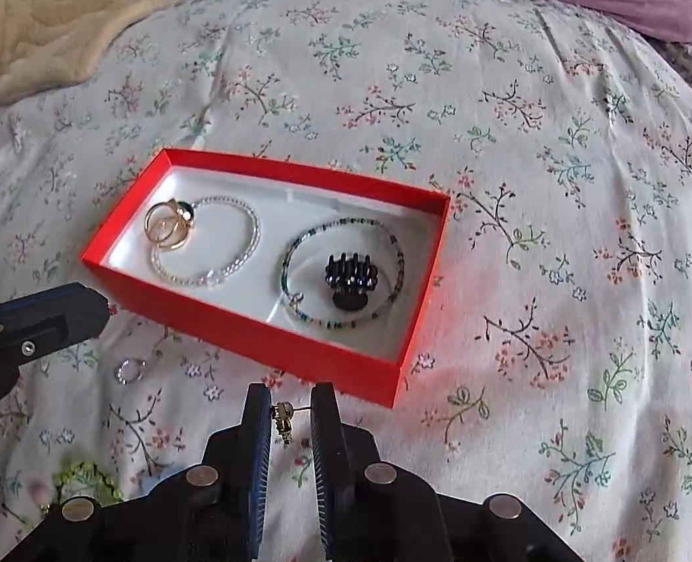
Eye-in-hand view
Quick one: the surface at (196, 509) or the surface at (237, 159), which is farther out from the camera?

surface at (237, 159)

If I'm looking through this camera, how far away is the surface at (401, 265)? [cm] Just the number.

19.8

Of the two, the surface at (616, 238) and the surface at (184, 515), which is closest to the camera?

surface at (184, 515)

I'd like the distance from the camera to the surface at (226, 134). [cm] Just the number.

31.3

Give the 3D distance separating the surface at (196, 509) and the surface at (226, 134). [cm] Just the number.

30.6

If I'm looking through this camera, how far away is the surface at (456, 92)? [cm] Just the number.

30.5

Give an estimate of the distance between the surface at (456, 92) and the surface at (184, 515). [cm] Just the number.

33.8

